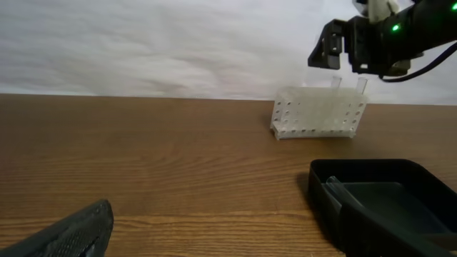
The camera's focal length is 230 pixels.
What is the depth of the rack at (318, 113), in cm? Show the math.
Real size ≈ 10.2 cm
Edges: (318, 87), (319, 136)
Size in pixels = √((319 − 318)² + (136 − 87)²) = 49 px
Depth = focal length × real size / size in pixels = 230 × 10.2 / 49 = 47.9 cm
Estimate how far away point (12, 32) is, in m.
0.52
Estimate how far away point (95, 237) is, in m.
0.09
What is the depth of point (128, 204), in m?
0.31
